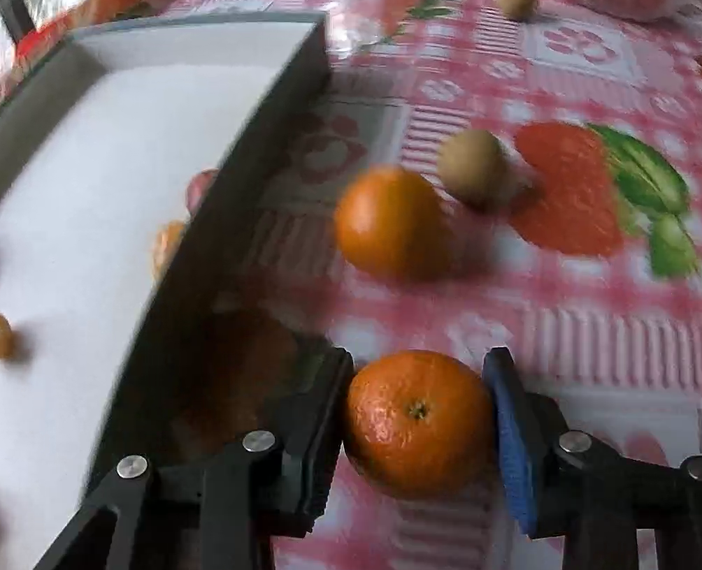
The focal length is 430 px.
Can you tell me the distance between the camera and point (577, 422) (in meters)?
0.115

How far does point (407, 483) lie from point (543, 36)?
254mm

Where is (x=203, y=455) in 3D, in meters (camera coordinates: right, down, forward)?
(-0.049, 0.055, 0.126)

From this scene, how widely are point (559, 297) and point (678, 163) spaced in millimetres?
105

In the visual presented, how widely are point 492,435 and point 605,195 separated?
0.115 meters

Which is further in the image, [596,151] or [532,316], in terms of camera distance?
[596,151]

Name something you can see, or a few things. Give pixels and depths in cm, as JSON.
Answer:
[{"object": "brown kiwi", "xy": [474, 167], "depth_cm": 14.1}, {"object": "grey tray", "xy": [247, 163], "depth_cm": 15.3}]

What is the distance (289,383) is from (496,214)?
9.6cm

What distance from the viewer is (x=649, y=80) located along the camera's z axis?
0.610 ft

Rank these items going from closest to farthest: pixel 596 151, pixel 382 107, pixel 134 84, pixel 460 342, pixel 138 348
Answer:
1. pixel 138 348
2. pixel 460 342
3. pixel 596 151
4. pixel 382 107
5. pixel 134 84

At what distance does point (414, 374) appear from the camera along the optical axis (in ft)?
0.322

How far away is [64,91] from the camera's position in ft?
0.782

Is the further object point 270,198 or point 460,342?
point 270,198

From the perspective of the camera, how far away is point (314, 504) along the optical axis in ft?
0.238

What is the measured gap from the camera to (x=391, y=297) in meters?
0.144

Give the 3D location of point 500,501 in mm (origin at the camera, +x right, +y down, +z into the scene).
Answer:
(40, 64, 108)

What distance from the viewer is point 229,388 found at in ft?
0.446

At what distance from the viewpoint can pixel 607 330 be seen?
0.415 ft
